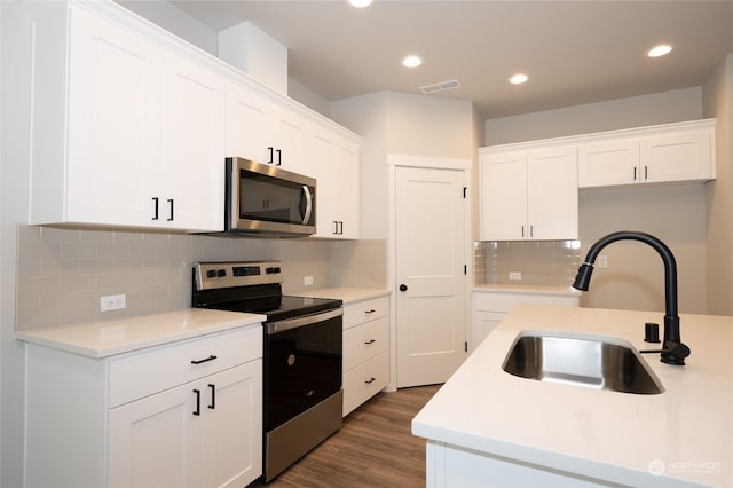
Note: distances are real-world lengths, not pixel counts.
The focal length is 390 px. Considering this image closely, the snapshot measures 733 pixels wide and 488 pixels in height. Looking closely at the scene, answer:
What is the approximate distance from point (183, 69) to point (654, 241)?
213cm

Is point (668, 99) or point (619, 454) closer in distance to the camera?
point (619, 454)

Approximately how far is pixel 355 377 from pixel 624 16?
3.02 meters

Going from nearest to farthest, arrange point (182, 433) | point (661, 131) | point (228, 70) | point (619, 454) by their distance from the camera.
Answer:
point (619, 454), point (182, 433), point (228, 70), point (661, 131)

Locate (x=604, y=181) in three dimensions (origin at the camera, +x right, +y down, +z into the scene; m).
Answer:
(2.17, -0.57, 3.58)

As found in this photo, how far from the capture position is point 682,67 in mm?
3186

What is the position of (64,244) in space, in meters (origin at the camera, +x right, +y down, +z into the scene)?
(-1.38, 0.00, 1.79)

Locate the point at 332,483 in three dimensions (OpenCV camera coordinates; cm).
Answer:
(-18, 129, 210)

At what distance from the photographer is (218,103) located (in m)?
2.14

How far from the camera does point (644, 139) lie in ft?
11.3

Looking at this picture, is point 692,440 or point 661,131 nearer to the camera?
point 692,440

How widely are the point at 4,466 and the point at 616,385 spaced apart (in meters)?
2.45

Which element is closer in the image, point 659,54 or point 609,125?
point 659,54

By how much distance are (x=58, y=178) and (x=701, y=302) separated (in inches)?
188

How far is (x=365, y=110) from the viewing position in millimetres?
3711

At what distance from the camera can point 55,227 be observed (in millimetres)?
1762

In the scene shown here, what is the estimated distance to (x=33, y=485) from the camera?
1638 millimetres

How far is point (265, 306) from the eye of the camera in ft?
7.79

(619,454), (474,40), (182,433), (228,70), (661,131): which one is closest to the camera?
(619,454)

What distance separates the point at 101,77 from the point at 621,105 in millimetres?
4291

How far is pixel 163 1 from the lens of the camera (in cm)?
227

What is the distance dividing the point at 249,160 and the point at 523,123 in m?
3.28

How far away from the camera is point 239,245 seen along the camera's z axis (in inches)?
107
